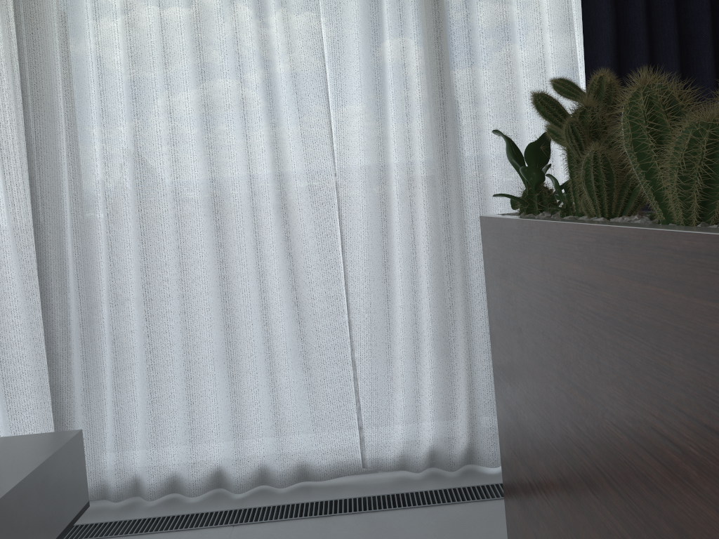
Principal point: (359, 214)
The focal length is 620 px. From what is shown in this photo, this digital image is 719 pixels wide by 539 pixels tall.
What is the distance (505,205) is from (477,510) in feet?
3.43

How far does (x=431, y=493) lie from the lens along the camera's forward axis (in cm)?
216

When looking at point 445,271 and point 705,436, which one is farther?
point 445,271

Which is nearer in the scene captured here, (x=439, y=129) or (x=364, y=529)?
(x=364, y=529)

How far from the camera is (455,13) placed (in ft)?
7.50

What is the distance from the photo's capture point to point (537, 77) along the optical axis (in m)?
2.28

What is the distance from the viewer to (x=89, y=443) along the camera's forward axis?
2247mm

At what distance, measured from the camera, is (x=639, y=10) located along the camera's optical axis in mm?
2199

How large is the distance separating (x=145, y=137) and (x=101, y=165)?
0.19m

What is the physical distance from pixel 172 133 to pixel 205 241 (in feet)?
1.35

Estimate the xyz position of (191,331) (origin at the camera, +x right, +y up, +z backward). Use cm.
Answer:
(-61, -43, -226)

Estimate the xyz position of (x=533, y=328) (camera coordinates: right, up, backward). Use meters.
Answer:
(0.33, -0.21, -1.16)

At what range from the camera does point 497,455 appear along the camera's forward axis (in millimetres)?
2270

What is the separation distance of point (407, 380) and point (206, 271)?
85 centimetres

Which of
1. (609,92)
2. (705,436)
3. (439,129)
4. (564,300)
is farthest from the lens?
(439,129)

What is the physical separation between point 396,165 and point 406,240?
279 millimetres

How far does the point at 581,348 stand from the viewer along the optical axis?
0.92 m

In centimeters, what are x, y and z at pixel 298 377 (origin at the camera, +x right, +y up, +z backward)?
(-23, -60, -227)

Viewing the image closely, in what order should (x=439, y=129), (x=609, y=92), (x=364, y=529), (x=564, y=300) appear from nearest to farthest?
1. (x=564, y=300)
2. (x=609, y=92)
3. (x=364, y=529)
4. (x=439, y=129)

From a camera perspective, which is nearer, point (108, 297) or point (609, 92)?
point (609, 92)

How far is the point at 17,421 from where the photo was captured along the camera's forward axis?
2.27 meters

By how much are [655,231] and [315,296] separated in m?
1.72

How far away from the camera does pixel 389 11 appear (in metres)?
2.30
